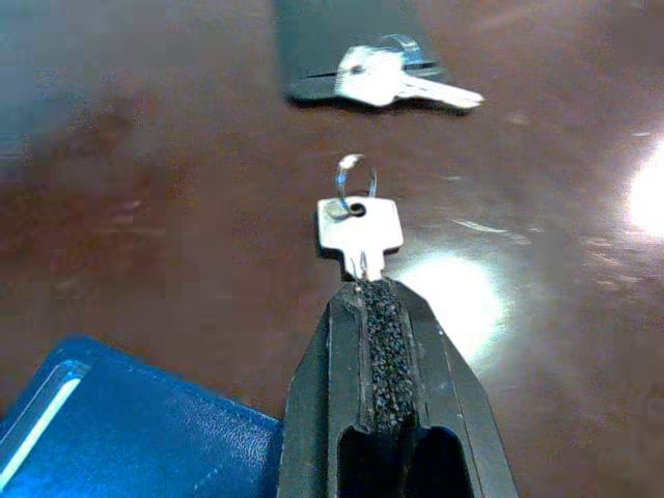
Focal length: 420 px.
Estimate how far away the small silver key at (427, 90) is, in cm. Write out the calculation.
Actual size ~ 5.7 cm
Opposite edges: (339, 66), (479, 104)
Size in the image = sqrt((479 - 339)**2 + (104 - 66)**2) = 145 px
Depth = focal length * actual size / size in the image = 420 * 5.7 / 145 = 16.5 cm
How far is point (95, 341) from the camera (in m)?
0.111
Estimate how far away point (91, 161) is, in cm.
15.1
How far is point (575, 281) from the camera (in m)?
0.124
